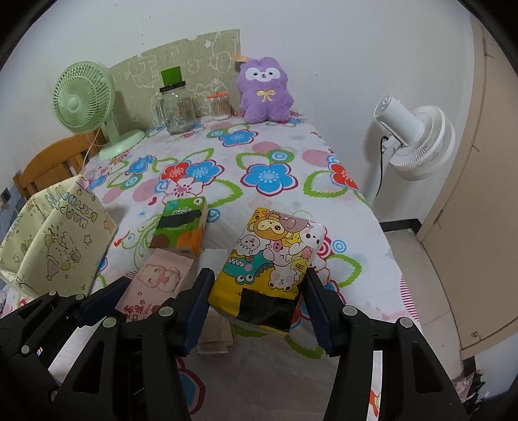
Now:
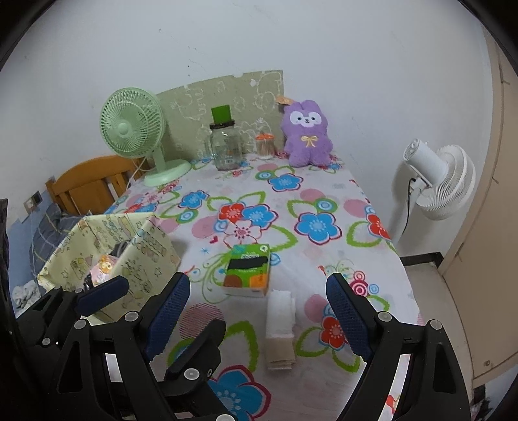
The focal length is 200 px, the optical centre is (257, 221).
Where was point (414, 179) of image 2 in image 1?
[387, 137]
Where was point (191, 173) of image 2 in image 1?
[144, 141]
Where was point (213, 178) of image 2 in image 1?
[163, 143]
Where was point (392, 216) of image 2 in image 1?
[364, 178]
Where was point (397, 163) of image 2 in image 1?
[368, 123]
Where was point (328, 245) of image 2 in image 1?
[280, 196]
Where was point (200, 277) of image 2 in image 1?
[134, 243]
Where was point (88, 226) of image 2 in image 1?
[35, 205]
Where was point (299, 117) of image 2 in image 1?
[256, 73]
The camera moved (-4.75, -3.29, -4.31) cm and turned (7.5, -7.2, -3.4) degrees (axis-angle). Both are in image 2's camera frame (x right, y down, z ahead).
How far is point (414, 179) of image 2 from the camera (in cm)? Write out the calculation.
In image 1: (387, 137)
Lens distortion: too large to triangulate
Depth by eye ≈ 50.2 cm
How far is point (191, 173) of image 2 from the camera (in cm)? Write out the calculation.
In image 1: (144, 141)
Lens distortion: too large to triangulate
Depth by eye ≈ 58.9 cm
